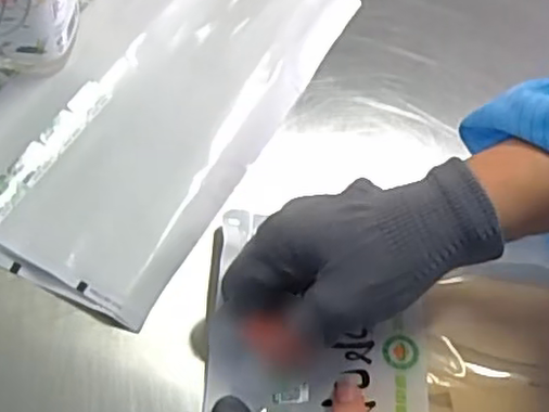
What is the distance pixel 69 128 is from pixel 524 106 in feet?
0.836

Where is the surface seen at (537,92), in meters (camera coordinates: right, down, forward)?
(0.117, -0.051, 0.315)

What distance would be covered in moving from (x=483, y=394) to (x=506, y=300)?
0.184ft

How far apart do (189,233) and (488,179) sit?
169mm

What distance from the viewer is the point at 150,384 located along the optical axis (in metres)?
0.725

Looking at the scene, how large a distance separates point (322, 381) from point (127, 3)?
28.1 centimetres

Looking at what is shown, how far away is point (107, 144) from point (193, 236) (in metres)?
0.080

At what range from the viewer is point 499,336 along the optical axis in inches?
14.51

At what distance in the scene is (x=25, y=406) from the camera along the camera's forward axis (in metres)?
0.669

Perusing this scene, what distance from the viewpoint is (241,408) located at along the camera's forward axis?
34.0cm

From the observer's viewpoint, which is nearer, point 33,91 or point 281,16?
point 33,91

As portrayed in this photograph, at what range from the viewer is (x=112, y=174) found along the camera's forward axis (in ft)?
1.330

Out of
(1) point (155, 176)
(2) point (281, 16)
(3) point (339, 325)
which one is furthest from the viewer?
(2) point (281, 16)

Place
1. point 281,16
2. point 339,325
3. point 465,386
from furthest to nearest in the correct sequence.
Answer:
point 281,16 → point 465,386 → point 339,325

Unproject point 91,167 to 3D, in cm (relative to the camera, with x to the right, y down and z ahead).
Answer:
(-10.8, -2.3, 40.5)

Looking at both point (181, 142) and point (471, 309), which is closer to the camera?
point (471, 309)

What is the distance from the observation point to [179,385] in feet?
2.411

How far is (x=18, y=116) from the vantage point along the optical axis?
415mm

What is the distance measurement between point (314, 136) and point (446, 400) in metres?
0.204

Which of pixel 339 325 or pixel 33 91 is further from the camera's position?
pixel 33 91

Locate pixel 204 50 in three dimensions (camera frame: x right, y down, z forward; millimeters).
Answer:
(-47, -104, 459)

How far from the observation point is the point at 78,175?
0.400 metres

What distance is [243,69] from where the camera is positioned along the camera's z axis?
1.493ft
